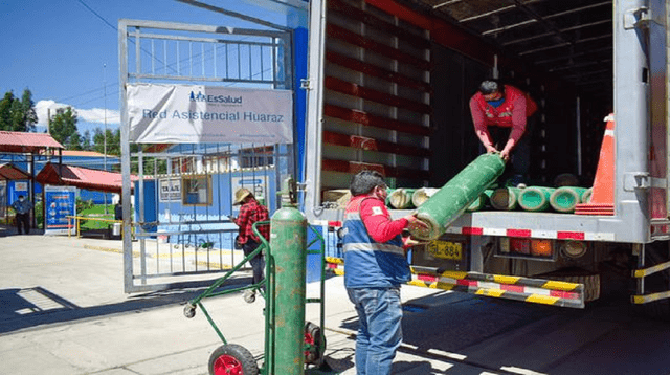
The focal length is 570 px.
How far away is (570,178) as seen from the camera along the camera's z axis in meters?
6.96

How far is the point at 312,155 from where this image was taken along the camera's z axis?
5.40m

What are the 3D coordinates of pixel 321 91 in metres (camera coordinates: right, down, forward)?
(-0.12, -0.90, 5.37)

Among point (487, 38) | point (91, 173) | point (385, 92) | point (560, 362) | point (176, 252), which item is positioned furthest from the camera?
point (91, 173)

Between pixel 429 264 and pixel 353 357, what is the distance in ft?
3.58

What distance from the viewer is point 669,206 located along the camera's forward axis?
4086mm

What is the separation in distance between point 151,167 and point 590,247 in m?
7.10

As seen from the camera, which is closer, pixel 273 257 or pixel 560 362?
pixel 273 257

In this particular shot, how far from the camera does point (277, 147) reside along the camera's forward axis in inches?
343

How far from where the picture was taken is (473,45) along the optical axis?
7.93 meters

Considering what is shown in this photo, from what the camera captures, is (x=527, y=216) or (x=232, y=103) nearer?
(x=527, y=216)

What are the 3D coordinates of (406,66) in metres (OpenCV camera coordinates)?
(0.84, -1.41, 6.68)

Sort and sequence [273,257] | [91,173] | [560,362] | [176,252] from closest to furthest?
[273,257]
[560,362]
[176,252]
[91,173]

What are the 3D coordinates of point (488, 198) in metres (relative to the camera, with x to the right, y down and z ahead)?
(1.23, 0.09, 4.56)

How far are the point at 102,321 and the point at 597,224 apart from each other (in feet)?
17.9

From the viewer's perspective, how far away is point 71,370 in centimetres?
483

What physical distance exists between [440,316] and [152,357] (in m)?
3.32

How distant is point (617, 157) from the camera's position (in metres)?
3.70

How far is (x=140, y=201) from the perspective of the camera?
7.80m

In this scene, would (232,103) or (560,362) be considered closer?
(560,362)

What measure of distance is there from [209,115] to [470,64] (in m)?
3.71

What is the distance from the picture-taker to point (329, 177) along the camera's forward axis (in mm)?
5648

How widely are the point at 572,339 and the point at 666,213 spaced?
2236mm
